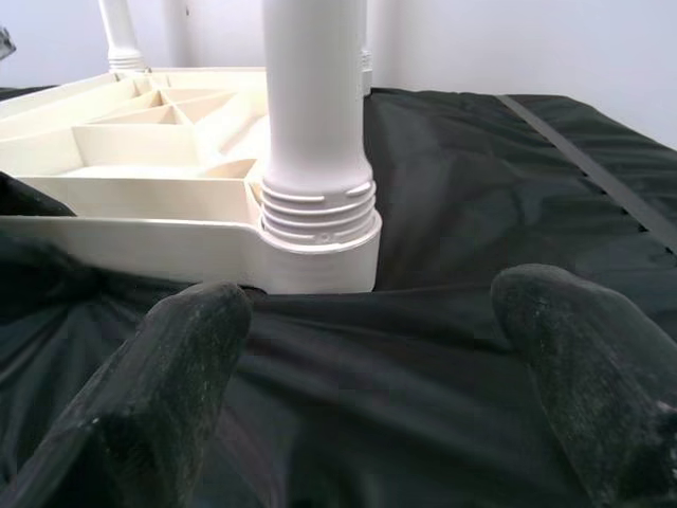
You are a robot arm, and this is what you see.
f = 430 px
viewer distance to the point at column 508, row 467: 11.9 cm
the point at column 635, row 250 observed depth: 19.8 cm
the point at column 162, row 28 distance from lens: 56.6 cm
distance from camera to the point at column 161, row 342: 6.8 cm
